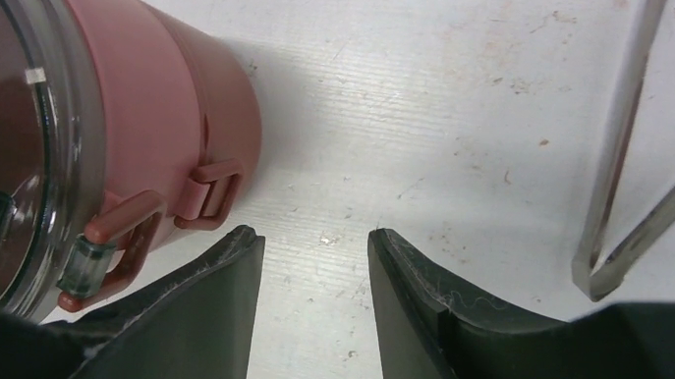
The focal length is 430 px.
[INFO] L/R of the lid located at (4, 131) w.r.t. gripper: left
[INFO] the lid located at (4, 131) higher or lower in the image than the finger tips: higher
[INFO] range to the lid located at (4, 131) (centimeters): 11.7
